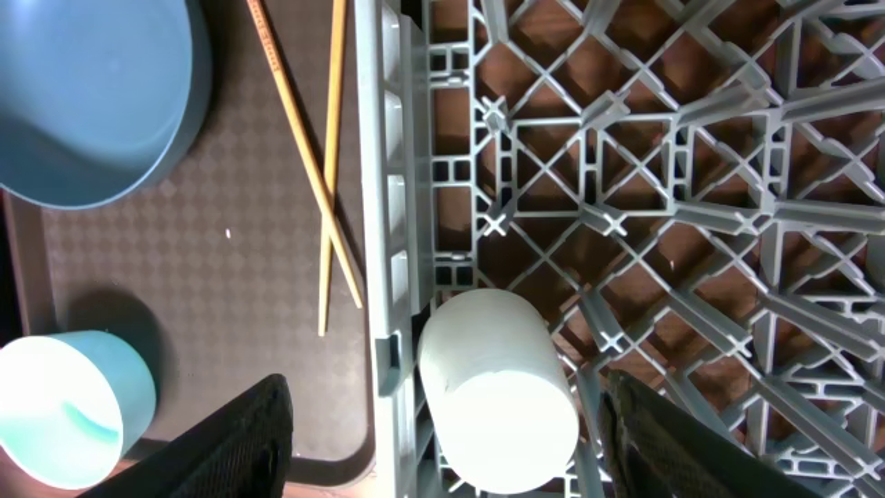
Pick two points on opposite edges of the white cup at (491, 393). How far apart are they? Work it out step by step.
Actual size: about 5.8 cm
Endpoints: (431, 411), (562, 372)
Apparent size = sqrt((562 - 431)^2 + (411 - 372)^2) = 137 px
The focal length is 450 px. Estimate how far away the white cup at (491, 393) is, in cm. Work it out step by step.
Depth = focal length * actual size / apparent size = 450 * 5.8 / 137 = 19.1 cm
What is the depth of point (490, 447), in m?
0.185
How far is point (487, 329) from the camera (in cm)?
21.0
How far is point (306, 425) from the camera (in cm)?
34.2
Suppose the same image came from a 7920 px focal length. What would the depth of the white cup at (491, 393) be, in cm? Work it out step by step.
Depth = focal length * actual size / apparent size = 7920 * 5.8 / 137 = 335.3 cm
